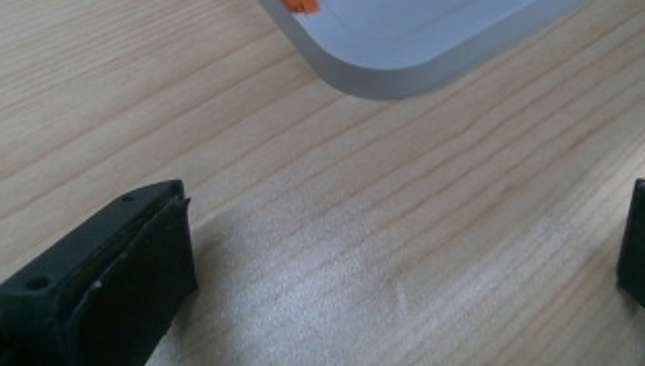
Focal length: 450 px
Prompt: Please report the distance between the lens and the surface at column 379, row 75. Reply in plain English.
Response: The range from the camera to the surface at column 379, row 75 is 4.3 inches.

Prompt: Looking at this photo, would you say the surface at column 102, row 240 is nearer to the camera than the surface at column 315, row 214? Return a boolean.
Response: true

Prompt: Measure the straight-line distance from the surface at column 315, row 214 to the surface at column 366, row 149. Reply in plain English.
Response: As the crow flies, the surface at column 315, row 214 to the surface at column 366, row 149 is 0.8 inches.

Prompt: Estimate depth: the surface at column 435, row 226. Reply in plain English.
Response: Looking through the camera, the surface at column 435, row 226 is about 4.1 inches away.

